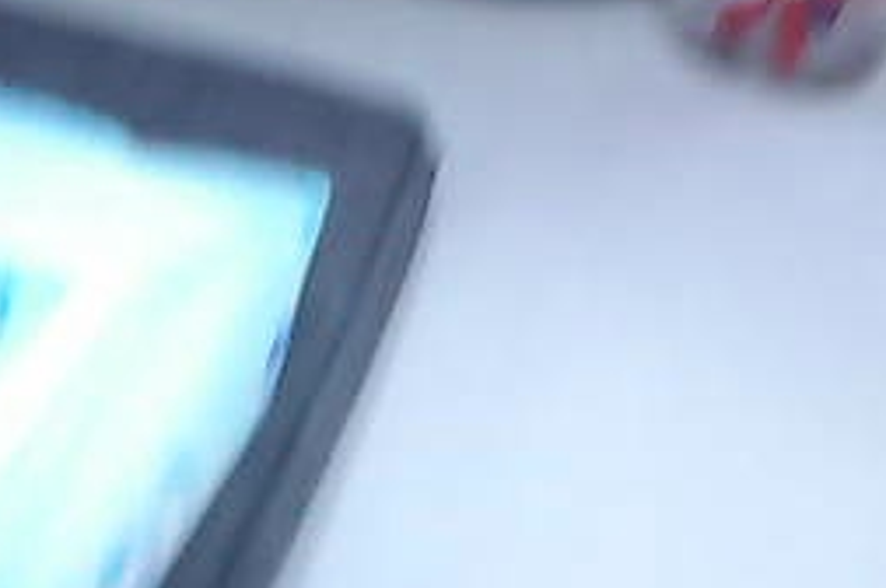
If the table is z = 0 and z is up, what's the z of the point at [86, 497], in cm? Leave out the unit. 6.2
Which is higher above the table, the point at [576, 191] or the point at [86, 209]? point at [86, 209]
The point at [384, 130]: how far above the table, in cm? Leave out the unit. 2.2
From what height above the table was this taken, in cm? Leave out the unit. 22.1
